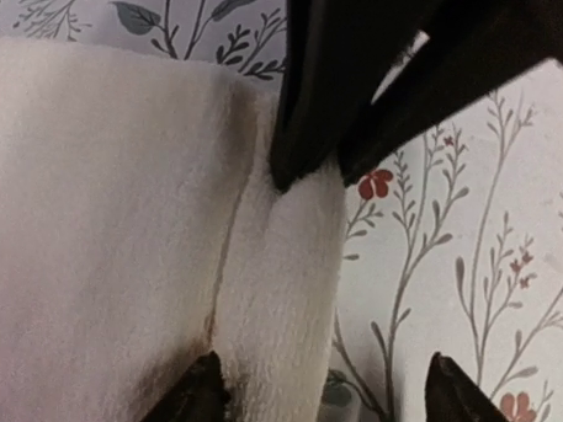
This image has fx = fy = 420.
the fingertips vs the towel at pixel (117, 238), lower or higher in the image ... lower
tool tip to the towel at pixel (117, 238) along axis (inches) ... 1
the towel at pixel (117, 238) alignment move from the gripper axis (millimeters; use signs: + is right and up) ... -59, 22
